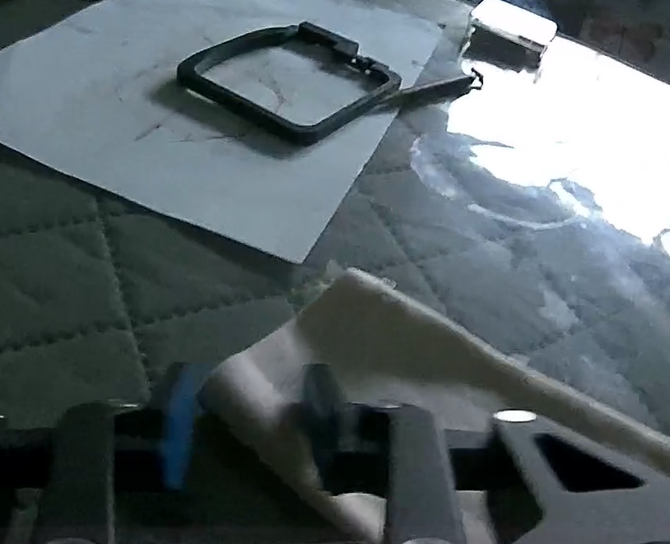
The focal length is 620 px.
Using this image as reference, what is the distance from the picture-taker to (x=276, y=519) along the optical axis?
0.486 ft

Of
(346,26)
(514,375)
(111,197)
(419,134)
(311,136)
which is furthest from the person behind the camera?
(346,26)

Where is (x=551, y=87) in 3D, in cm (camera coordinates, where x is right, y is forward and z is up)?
(15.8, 40.4, 12.7)

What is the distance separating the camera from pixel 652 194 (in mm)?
326

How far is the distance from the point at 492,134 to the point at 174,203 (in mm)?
187

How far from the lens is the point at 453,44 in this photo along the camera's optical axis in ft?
1.37

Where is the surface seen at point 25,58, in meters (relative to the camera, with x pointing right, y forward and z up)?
(-0.169, 0.293, 0.118)

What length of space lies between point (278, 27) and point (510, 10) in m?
0.22

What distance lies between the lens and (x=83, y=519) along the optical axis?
65mm

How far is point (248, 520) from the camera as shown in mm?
147

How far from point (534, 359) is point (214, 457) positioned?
4.77 inches

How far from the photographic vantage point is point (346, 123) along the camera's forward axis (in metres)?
0.30

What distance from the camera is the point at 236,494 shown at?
0.500 feet

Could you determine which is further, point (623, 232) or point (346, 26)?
point (346, 26)

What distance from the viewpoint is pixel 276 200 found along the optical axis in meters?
0.25

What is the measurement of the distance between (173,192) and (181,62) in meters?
0.10

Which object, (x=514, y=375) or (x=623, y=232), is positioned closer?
(x=514, y=375)

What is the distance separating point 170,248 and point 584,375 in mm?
161

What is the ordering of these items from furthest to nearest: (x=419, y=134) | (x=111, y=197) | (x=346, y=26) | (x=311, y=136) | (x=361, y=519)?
(x=346, y=26)
(x=419, y=134)
(x=311, y=136)
(x=111, y=197)
(x=361, y=519)

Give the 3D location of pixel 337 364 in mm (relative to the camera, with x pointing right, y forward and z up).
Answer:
(1, 182, -28)

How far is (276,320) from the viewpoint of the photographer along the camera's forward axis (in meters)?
0.20

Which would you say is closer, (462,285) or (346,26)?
(462,285)

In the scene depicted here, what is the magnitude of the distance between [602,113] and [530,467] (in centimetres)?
37.6
